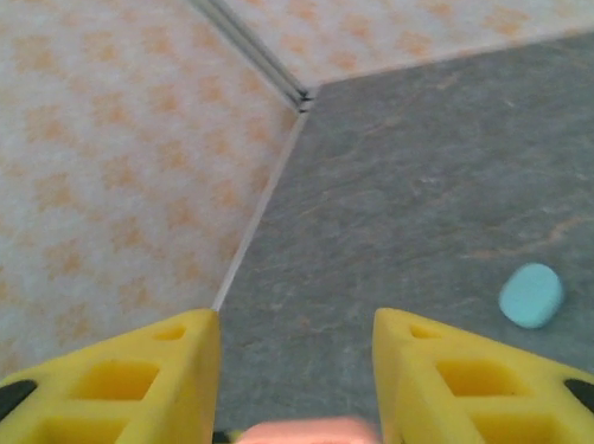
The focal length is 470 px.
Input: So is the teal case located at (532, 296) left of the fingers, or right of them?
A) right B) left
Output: A
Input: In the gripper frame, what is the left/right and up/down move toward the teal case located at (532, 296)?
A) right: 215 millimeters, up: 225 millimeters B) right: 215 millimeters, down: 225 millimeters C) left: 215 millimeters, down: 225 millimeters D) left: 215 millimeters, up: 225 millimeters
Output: B
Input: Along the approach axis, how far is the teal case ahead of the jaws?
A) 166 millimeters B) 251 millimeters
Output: B
